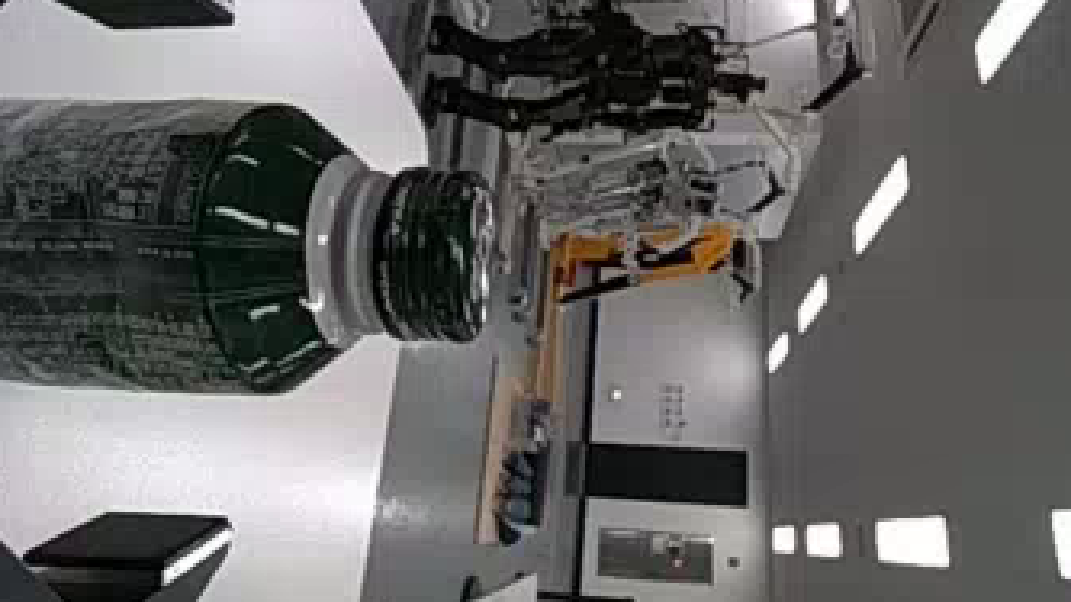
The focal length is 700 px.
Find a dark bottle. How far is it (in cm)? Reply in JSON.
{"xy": [204, 249], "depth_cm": 12.8}
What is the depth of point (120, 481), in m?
0.214
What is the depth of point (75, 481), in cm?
19.6
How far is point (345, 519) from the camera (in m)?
0.386
